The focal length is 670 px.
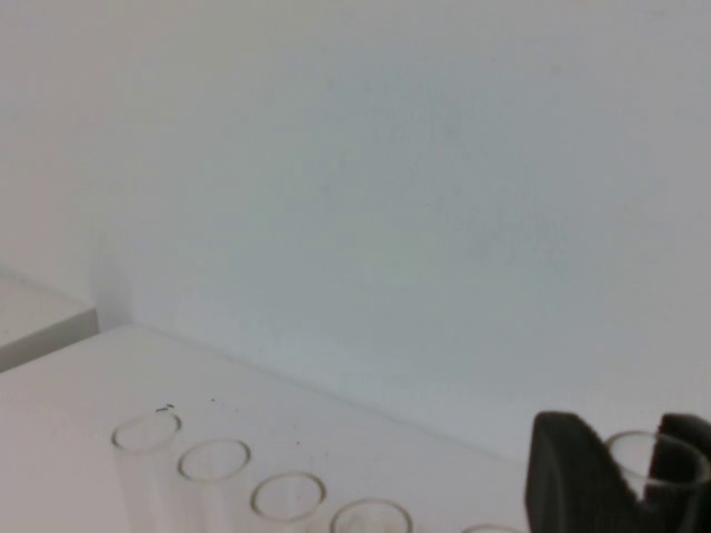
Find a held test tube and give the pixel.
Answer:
[653, 453]

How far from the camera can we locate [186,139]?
0.495 metres

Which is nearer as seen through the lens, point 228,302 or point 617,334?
point 617,334

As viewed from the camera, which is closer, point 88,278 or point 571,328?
point 571,328

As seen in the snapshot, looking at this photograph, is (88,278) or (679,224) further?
(88,278)

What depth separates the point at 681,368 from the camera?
0.350 m

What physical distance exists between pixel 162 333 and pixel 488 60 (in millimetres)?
363

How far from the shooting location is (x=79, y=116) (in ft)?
1.810

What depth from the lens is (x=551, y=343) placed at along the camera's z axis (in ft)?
1.267

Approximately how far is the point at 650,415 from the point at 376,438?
16.6cm

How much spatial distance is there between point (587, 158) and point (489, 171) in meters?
0.053

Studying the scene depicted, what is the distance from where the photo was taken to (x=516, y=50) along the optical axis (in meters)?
0.347

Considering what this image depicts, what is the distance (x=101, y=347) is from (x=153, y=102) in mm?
207

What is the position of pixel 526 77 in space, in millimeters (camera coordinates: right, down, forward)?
(92, -101, 348)

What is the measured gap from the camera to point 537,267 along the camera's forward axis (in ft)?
1.234

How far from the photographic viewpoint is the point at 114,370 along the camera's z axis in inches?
20.74

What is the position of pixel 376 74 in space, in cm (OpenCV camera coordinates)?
(1.7, -11.7, 39.4)

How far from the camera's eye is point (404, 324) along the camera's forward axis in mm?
439
